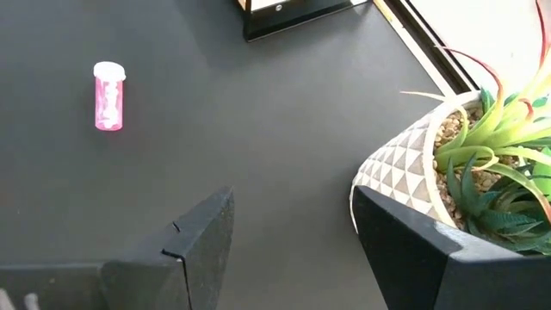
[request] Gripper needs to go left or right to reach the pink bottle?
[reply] left
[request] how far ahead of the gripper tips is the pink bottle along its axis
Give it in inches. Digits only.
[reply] 7
